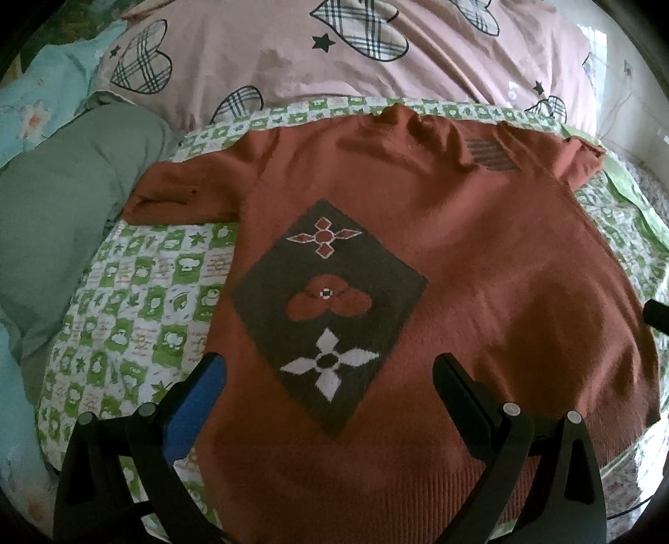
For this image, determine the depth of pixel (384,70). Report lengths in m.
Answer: About 0.398 m.
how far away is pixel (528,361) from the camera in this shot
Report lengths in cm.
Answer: I'd estimate 16.0 cm.
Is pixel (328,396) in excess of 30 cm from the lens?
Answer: no
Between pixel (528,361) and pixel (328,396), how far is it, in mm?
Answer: My estimate is 167 mm.
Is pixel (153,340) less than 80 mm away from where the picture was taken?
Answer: no
